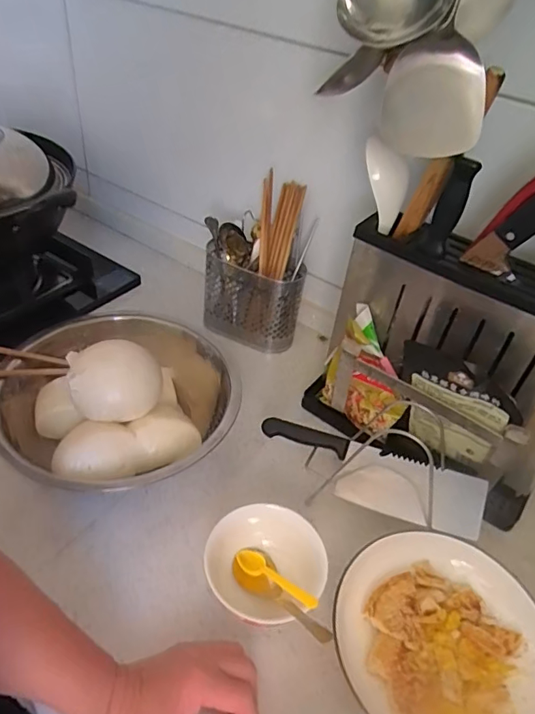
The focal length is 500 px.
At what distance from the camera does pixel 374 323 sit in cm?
59.7

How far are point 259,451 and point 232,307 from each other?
0.237m

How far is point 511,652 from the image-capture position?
47.0cm

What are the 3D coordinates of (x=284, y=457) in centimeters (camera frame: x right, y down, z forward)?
(2.1, 12.6, 63.3)

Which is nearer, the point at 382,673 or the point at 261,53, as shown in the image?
the point at 382,673

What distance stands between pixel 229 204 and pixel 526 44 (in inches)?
25.87

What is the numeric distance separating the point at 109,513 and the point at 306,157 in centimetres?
80.5

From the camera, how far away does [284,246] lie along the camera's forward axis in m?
0.745

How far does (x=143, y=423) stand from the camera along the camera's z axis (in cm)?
56.8

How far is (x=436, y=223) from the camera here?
518 millimetres

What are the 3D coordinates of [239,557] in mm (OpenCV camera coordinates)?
(-28, 204, 510)

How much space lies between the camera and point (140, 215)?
37.82 inches

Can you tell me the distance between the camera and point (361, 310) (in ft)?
1.984

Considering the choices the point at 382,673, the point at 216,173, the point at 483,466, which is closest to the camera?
the point at 382,673

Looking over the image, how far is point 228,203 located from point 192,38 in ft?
2.230

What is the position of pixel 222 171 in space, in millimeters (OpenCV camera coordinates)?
(-95, -392, 1064)

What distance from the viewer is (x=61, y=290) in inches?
32.91

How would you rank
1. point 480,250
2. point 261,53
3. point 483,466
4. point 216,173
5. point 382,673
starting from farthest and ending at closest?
point 216,173, point 261,53, point 483,466, point 480,250, point 382,673

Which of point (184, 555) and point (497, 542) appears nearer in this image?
point (184, 555)

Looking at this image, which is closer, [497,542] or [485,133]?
[485,133]

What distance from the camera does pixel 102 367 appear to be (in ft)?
1.809

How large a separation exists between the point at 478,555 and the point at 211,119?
73.1 centimetres

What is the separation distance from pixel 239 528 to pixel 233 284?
0.358 m
